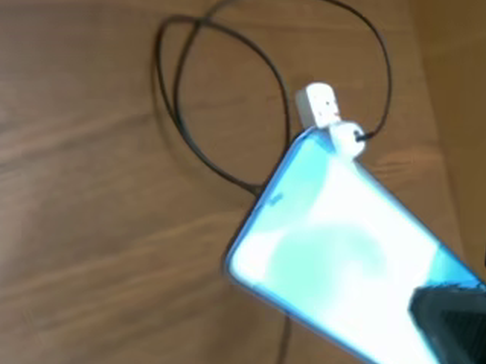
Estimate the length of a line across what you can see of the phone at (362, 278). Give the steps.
True span ≈ 7.3 cm
Edges: (327, 336), (405, 208)
Span in the image = √((405 - 327)² + (336 - 208)²) = 150 px
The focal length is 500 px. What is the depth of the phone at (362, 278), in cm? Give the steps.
Depth = focal length · true span / span in the image = 500 · 7.3 / 150 = 24.3 cm
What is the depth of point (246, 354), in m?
0.542
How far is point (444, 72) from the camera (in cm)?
93.5
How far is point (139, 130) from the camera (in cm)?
47.1
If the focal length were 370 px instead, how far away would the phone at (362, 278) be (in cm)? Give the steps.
Depth = focal length · true span / span in the image = 370 · 7.3 / 150 = 18.0 cm
